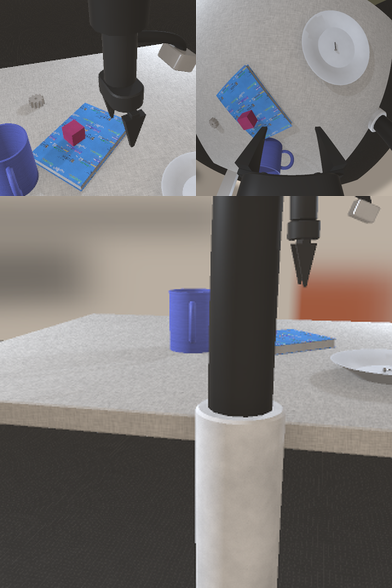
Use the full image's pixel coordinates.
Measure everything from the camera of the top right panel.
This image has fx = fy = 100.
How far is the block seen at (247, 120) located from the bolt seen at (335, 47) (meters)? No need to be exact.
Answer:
0.25 meters
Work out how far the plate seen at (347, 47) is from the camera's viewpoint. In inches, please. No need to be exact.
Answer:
7 inches
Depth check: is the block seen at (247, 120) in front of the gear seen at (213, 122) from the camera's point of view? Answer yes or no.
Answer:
yes
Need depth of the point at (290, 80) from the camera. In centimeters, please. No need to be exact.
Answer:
21 centimeters
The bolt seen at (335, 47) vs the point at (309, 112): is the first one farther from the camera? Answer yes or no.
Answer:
no
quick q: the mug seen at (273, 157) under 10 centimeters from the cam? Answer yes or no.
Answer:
no
